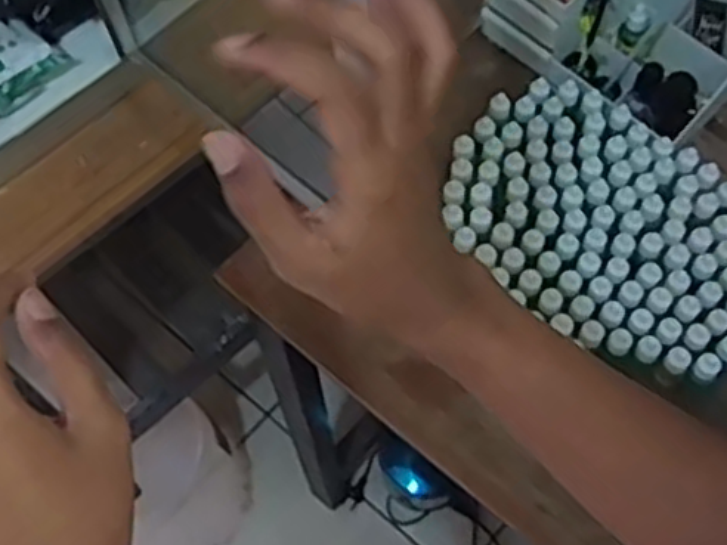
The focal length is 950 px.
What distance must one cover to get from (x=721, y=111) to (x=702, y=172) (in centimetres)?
10.6

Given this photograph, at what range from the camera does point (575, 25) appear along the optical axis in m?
0.825

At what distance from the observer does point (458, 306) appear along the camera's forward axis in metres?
0.411

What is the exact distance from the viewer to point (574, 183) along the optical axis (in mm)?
789

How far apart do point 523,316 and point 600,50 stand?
522mm

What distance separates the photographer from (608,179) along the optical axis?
0.793 m

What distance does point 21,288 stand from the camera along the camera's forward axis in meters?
0.400

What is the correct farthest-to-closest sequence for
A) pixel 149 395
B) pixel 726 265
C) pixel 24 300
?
pixel 149 395
pixel 726 265
pixel 24 300

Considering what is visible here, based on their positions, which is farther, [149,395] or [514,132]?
[149,395]

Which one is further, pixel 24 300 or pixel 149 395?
pixel 149 395

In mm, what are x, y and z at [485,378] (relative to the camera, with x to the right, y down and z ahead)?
(55, 48, 424)

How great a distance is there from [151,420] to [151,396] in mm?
29

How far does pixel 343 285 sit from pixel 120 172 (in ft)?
1.461

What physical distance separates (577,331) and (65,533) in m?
0.470

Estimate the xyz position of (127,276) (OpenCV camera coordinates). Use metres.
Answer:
(-0.289, 0.005, 1.196)

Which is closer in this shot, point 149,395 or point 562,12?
point 562,12

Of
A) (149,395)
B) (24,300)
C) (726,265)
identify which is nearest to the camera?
(24,300)

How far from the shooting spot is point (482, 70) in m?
0.900

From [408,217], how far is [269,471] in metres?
1.139

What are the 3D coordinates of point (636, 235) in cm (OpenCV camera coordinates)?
(22.4, -3.0, 76.7)

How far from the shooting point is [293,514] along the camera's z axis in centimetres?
144.1

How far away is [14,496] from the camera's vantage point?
35.1 cm

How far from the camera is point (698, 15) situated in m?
0.833
